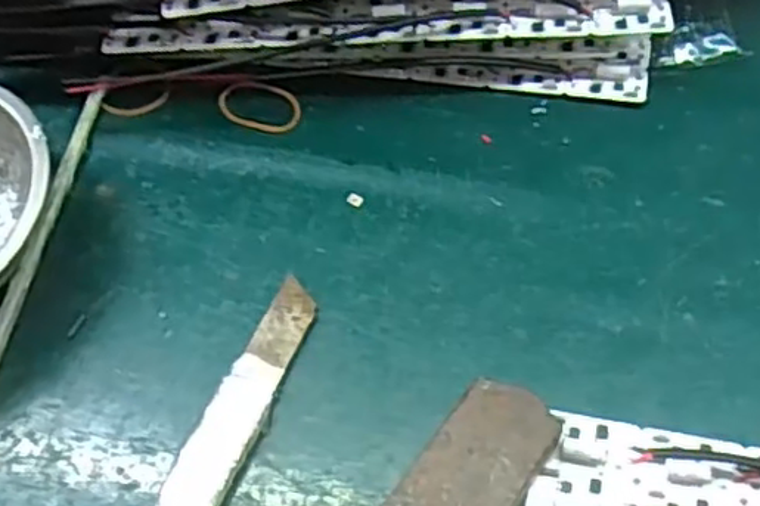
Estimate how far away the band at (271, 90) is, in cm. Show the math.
Endpoints: (218, 96), (301, 117)
Actual size ≈ 3.8 cm
Apparent size = sqrt((301 - 218)^2 + (117 - 96)^2) = 86 px
Focal length ≈ 860 px
Depth = focal length * actual size / apparent size = 860 * 3.8 / 86 = 38.0 cm
